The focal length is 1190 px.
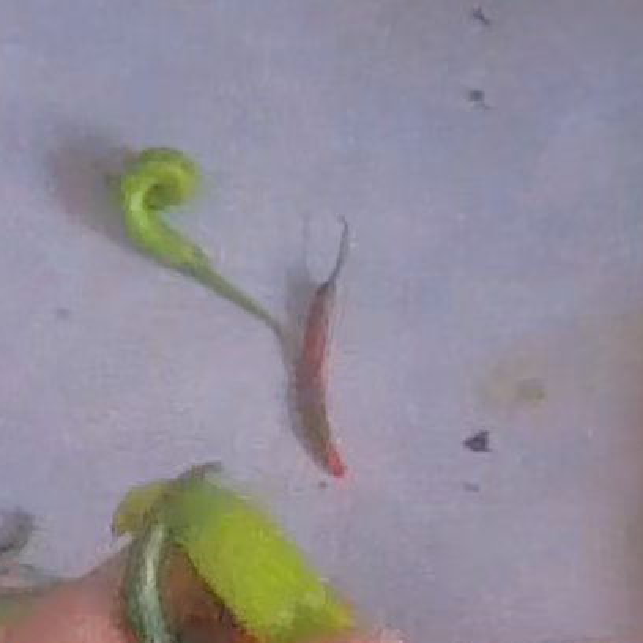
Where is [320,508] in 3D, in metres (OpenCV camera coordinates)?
(0.000, 0.077, 0.487)

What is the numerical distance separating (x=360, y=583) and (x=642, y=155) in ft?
0.681

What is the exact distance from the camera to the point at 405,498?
0.492m

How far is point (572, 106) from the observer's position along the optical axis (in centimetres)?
50.6

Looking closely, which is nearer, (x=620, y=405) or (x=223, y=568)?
(x=223, y=568)

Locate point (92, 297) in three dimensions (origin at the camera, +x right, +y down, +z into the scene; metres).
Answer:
(-0.096, -0.010, 0.496)

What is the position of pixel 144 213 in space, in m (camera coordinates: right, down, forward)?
(-0.072, -0.043, 0.482)

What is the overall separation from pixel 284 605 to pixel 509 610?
30.3 cm

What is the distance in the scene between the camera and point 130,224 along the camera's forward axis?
19.01 inches

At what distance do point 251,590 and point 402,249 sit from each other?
0.304m

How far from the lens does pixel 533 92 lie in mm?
509

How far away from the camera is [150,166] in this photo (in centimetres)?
47.7

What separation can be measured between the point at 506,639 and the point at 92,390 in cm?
19.9

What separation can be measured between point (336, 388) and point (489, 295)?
0.242 feet

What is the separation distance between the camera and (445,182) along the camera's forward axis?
0.506 m

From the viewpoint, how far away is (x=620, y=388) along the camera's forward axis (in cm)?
50.3

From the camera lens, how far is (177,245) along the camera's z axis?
0.486 m

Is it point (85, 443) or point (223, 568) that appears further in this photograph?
point (85, 443)

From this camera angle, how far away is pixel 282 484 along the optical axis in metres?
0.486

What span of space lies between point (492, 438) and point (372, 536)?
64 mm

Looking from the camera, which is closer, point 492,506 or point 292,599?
point 292,599
